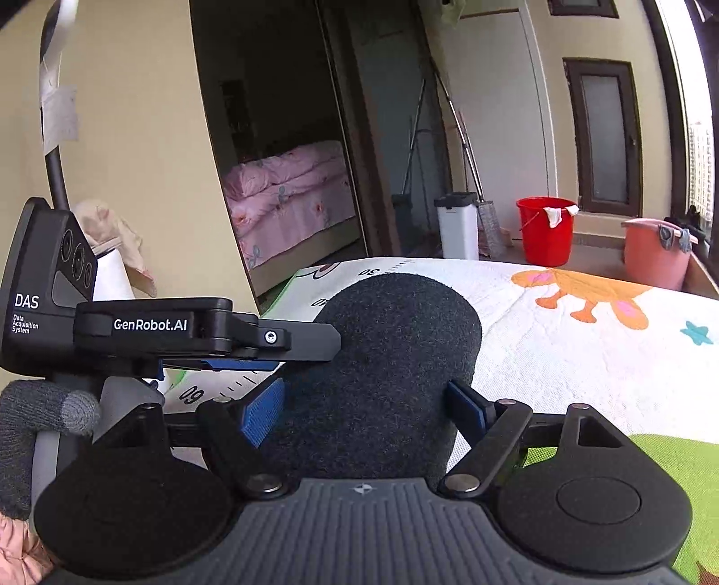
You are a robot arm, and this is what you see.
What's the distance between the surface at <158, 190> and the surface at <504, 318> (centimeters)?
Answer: 72.4 cm
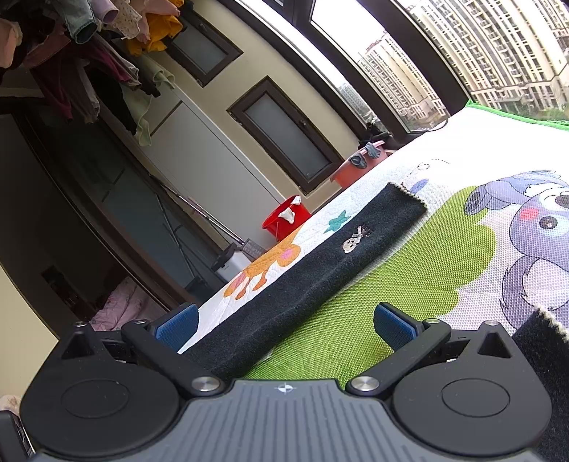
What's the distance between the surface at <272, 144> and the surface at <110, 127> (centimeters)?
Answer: 153.5 cm
